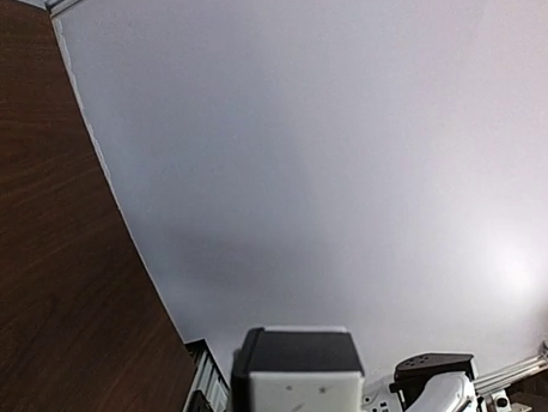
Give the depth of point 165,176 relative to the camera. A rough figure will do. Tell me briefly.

27 inches from the camera.

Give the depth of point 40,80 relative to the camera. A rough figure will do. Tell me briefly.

20 inches from the camera.

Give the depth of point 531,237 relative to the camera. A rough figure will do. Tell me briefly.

27 inches from the camera.

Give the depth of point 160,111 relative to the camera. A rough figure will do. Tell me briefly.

26 inches from the camera.

